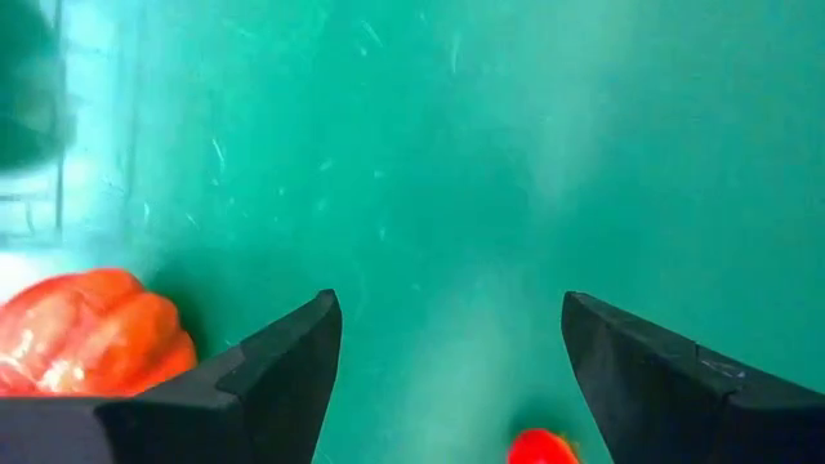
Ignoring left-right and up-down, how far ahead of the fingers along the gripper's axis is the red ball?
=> 1.6 in
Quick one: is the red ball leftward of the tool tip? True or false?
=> false
